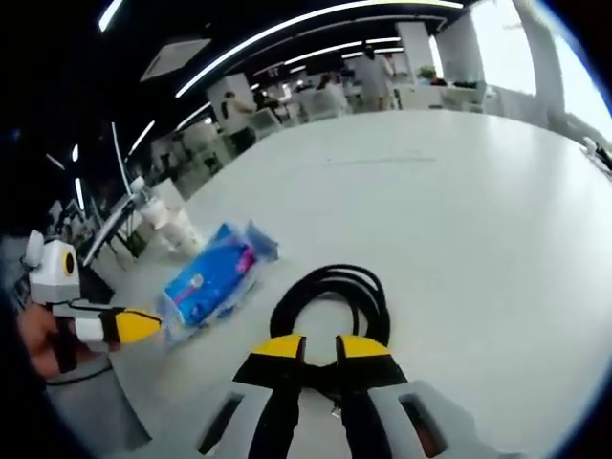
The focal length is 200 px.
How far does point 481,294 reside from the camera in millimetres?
133

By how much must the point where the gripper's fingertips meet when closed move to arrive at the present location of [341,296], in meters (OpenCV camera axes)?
(0.013, 0.000, 0.056)

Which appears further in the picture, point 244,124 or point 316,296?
point 244,124

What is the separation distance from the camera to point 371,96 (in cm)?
205.3

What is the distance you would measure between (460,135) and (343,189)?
399mm

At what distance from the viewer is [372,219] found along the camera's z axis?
25.0cm

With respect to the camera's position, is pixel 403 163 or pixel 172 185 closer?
pixel 403 163

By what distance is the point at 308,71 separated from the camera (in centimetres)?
234.4

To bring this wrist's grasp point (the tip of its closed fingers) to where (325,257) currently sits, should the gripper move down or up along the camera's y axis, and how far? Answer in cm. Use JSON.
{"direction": "up", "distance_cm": 3.3}

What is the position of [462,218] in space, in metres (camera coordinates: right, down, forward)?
(0.181, -0.024, 0.202)

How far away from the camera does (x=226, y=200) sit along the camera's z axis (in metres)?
0.455

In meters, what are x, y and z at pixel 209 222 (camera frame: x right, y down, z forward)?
(-0.229, -0.035, 0.396)

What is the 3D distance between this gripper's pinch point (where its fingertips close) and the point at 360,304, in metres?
0.046

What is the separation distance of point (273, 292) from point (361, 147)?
40.0 cm

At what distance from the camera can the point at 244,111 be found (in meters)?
2.471

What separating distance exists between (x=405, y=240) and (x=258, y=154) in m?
0.681

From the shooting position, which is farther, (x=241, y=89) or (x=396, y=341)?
(x=241, y=89)

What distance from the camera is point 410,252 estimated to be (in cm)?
19.4

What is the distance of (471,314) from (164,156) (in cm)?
486.4

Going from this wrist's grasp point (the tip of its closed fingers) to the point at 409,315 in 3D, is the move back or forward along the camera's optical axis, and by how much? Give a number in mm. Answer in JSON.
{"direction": "forward", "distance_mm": 21}

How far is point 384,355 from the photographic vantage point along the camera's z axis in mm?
77

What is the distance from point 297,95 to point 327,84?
721 mm

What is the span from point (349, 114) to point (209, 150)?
9.180ft

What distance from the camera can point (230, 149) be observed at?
10.730ft

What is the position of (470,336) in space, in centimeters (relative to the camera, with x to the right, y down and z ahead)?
(12.5, 7.9, 11.2)

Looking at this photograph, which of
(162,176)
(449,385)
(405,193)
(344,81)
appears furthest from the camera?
(162,176)

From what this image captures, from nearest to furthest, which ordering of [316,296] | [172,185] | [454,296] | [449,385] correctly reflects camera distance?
1. [449,385]
2. [454,296]
3. [316,296]
4. [172,185]
